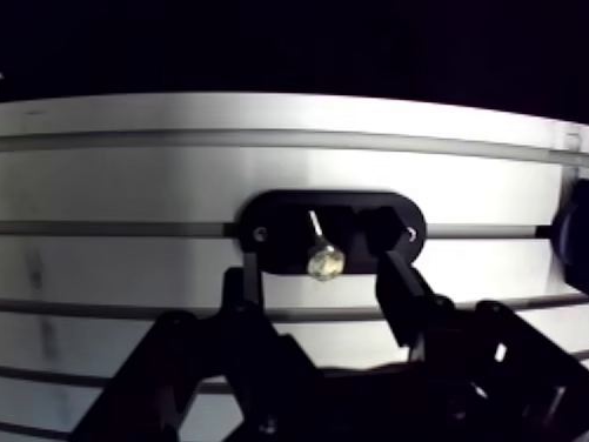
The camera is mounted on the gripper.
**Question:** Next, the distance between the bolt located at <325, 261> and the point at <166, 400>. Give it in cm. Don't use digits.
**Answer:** eleven centimetres

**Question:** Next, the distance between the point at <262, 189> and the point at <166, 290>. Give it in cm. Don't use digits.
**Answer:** eight centimetres

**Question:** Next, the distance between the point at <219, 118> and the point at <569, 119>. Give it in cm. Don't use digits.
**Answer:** twenty-three centimetres

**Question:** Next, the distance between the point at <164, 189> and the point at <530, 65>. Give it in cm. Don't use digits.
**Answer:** twenty-four centimetres

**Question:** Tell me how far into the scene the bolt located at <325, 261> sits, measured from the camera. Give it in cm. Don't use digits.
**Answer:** nineteen centimetres

